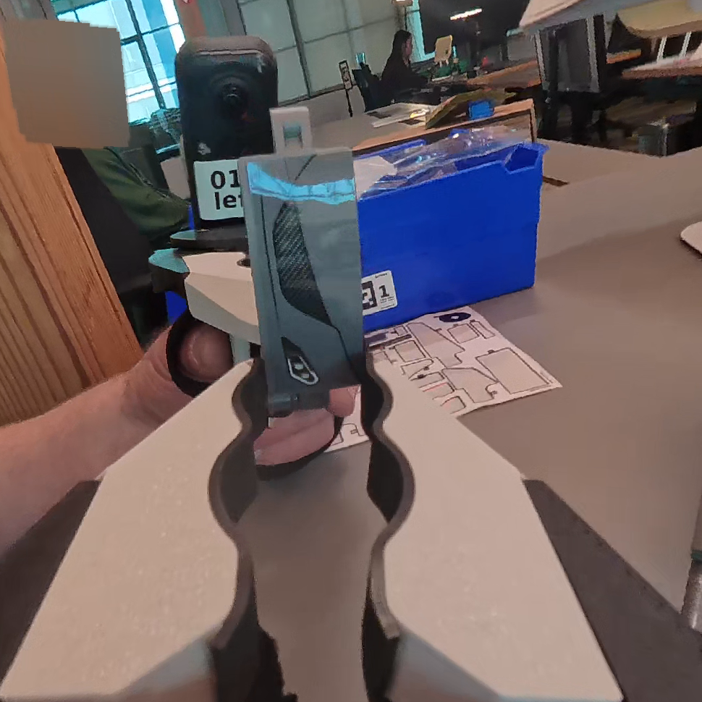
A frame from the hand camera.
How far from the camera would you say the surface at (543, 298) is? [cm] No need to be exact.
It's 46 centimetres away.
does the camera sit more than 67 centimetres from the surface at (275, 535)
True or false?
False
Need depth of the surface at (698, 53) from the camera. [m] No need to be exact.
2.77 metres, roughly.
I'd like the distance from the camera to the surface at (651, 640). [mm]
It's about 68 millimetres away.
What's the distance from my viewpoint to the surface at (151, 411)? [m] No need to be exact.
It's roughly 0.32 metres from the lens.
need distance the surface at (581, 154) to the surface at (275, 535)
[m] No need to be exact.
Best guess: 1.18 metres.
